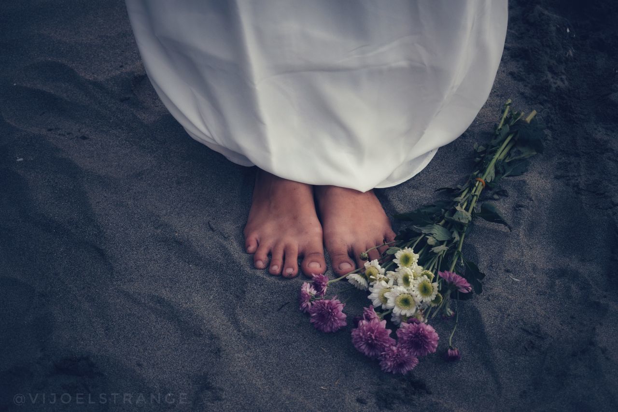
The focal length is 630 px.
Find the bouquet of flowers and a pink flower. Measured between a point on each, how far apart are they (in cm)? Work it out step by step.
Bouquet of flowers: pixel (428, 259), depth ~ 81.5 cm
Pink flower: pixel (417, 338), depth ~ 72.4 cm
Offset across the image ~ 8.8 cm
Depth offset = 81.5 - 72.4 = 9.1 cm
Total distance = sqrt(offset across the image**2 + depth offset**2) = sqrt(8.8**2 + 9.1**2) = 12.7 cm
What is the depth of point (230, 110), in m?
0.818
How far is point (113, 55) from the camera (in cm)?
111.8
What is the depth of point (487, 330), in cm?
78.5
